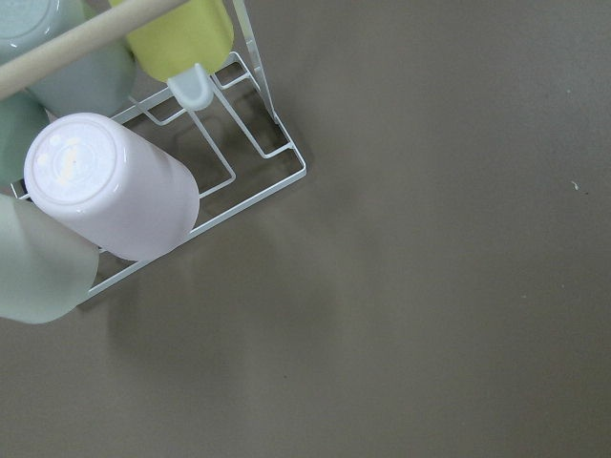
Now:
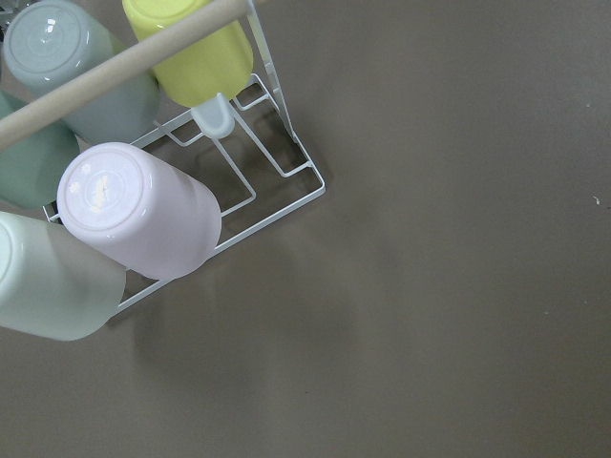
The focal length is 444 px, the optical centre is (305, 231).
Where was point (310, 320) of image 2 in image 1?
[290, 304]
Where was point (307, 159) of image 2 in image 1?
[289, 141]
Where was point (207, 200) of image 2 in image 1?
[184, 178]
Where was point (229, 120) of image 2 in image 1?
[208, 92]
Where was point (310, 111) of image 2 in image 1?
[292, 91]
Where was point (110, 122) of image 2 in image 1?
[82, 95]
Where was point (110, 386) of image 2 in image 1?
[82, 372]
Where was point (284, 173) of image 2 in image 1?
[265, 154]
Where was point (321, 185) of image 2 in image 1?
[302, 167]
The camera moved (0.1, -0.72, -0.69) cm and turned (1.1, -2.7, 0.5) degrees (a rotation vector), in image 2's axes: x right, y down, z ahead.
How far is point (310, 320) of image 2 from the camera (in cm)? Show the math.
In image 1: (290, 304)
Lens distortion: small
Without the rotation = (290, 304) rotated by (-1.1, 2.7, -0.5) degrees = (312, 313)
Shift in y = 313 - 320 = -7 px, too small to triangulate
Depth: about 36.6 cm
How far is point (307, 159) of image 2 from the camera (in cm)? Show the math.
In image 1: (289, 141)
Lens distortion: small
Without the rotation = (289, 141) rotated by (-1.1, 2.7, -0.5) degrees = (309, 150)
Shift in y = 150 - 159 = -9 px, too small to triangulate
Depth: about 39.4 cm
